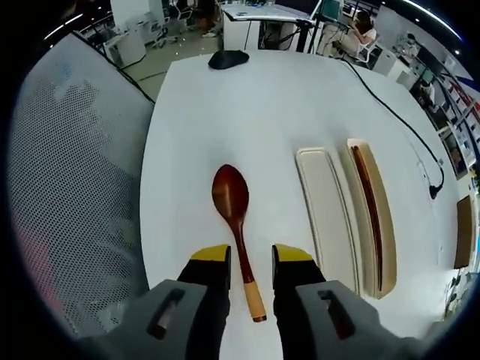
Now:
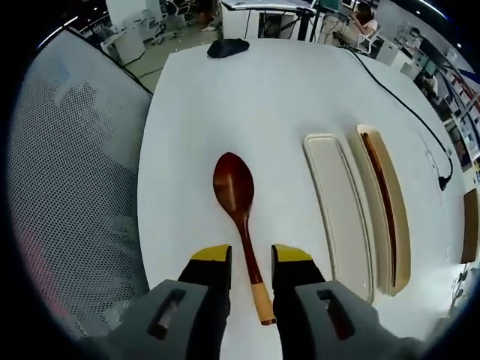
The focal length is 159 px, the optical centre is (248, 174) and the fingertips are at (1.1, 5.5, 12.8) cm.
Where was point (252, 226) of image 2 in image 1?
[246, 232]
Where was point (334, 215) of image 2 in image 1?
[321, 225]
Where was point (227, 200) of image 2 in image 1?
[224, 207]
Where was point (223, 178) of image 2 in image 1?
[221, 187]
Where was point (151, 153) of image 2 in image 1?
[152, 159]
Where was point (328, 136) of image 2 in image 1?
[319, 149]
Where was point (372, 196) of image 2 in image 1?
[359, 207]
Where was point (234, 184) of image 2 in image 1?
[230, 192]
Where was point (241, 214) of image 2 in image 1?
[237, 220]
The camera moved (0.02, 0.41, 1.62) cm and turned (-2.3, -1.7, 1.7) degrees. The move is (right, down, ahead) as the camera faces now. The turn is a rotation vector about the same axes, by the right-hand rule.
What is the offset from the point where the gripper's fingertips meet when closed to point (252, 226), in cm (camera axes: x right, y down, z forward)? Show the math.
Same point in image 1: (246, 232)
Lens distortion: small
Corrected for the turn = (246, 232) rotated by (2.3, 1.7, -1.7) degrees = (252, 225)
Parallax in y = 225 - 226 = -1 px, too small to triangulate
Depth ≈ 15.0 cm
Right of the camera ≈ 0.4 cm
Down from the camera ≈ 5.2 cm
Offset = (right, down, depth) - fingertips = (0.4, 5.2, 15.0) - (1.1, 5.5, 12.8) = (-0.7, -0.3, 2.2) cm
Between the fingers? no
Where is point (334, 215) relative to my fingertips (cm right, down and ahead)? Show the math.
Same point in image 1: (321, 225)
Lens distortion: too large to triangulate
Depth ≈ 15.2 cm
Right of the camera ≈ 9.4 cm
Down from the camera ≈ 4.5 cm
Offset = (right, down, depth) - fingertips = (9.4, 4.5, 15.2) - (1.1, 5.5, 12.8) = (8.3, -1.0, 2.4) cm
Between the fingers? no
